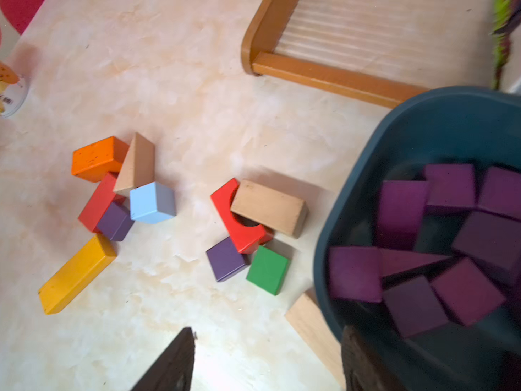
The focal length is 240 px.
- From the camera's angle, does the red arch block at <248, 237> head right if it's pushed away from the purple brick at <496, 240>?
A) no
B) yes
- A) no
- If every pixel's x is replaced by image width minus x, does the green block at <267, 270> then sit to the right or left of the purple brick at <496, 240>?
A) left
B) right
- B) right
